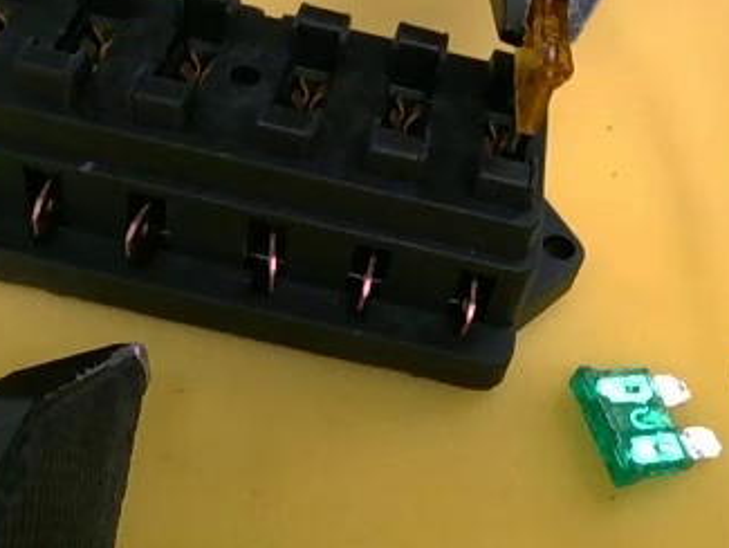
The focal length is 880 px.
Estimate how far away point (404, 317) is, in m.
0.131
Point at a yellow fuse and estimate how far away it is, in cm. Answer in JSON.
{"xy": [546, 57], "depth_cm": 11.4}
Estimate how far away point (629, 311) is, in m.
0.145
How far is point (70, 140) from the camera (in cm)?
12.3
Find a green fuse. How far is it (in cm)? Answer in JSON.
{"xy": [640, 441], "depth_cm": 12.4}
